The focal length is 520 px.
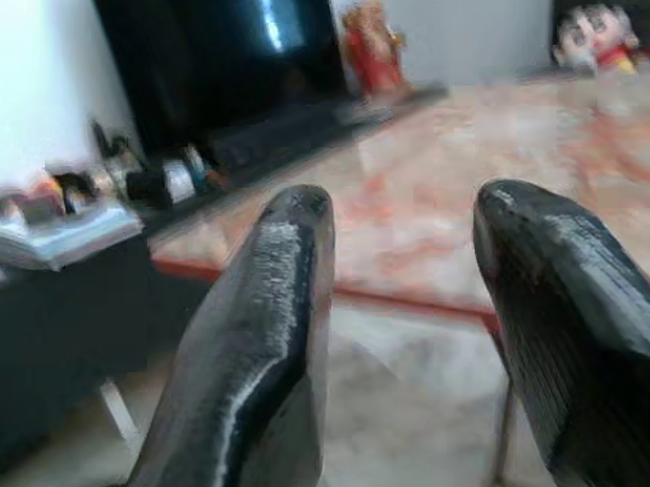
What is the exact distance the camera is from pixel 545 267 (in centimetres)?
6.5

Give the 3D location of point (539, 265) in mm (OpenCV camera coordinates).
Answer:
(28, 3, 66)

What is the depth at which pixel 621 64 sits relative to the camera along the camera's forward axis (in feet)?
4.607

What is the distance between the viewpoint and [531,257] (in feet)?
0.224

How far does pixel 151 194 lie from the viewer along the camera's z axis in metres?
0.976

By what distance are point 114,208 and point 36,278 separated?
0.537ft

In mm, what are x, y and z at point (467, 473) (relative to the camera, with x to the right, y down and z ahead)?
(225, 364, 803)

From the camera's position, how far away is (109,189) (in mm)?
1065

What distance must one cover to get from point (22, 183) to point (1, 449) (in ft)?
1.647

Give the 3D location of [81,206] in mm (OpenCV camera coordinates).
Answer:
(-418, -63, 911)

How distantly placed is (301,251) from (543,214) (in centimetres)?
3.4

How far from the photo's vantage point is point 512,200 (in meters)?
0.080

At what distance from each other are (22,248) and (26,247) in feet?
0.043

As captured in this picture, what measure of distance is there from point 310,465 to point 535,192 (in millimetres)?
53

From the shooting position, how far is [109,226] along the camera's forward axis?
2.945ft

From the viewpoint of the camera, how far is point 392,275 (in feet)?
0.965

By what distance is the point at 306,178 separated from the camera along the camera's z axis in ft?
1.744
